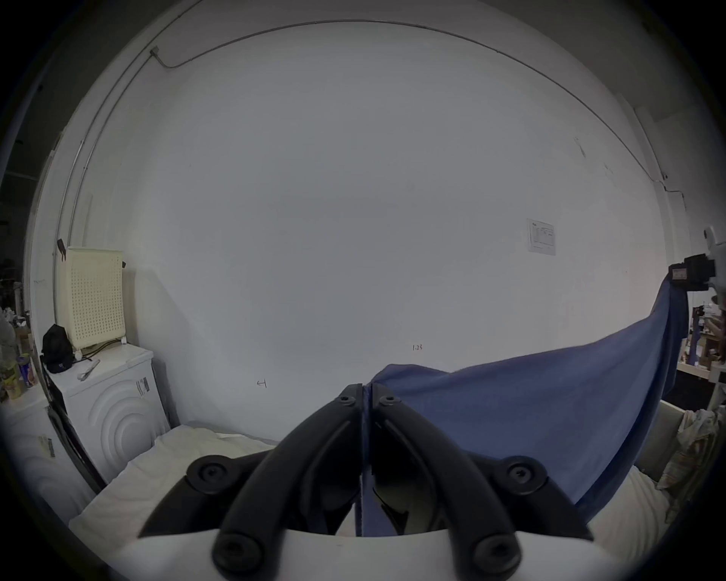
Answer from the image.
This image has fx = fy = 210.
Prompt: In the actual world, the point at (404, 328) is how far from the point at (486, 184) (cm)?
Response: around 74.9 cm

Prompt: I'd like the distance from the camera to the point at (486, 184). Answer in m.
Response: around 0.802 m

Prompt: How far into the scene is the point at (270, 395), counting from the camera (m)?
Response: around 0.811 m

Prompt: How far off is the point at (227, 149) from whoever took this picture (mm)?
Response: around 747 mm

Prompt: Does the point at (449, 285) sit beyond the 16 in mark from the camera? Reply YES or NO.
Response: YES

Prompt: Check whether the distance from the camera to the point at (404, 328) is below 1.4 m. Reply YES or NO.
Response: YES

